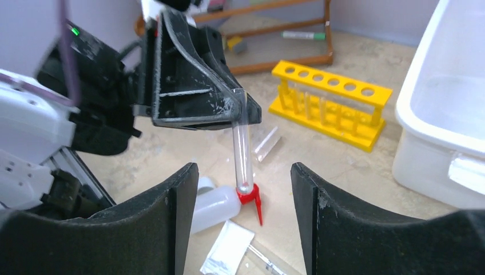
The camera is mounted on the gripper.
After a vertical flip (top swapped with bottom), which half of the image would the yellow rack at column 354, row 126 be in, left or right?
Answer: right
If only the left half of the picture were kept, would the yellow rack at column 354, row 126 be cropped out?
Answer: yes
In an upside-down mirrored copy of this picture, flipped only top to bottom, which half holds the part of the white tub at column 438, row 167: left or right?
Answer: right
